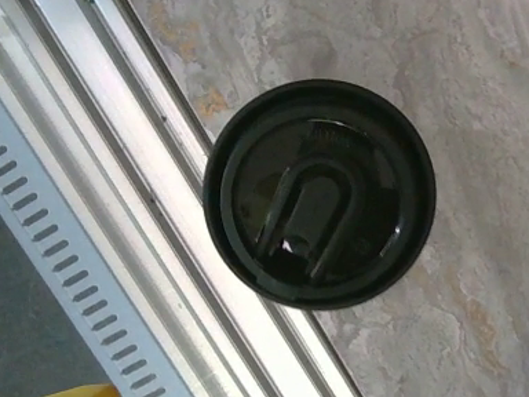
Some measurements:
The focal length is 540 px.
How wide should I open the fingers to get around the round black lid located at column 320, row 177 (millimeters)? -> 86
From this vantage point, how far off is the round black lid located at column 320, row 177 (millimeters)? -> 191
